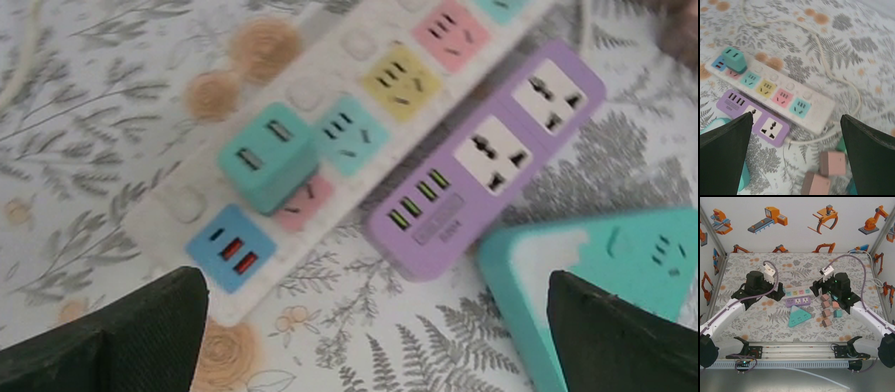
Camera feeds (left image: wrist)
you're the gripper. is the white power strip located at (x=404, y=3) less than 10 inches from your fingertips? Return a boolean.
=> true
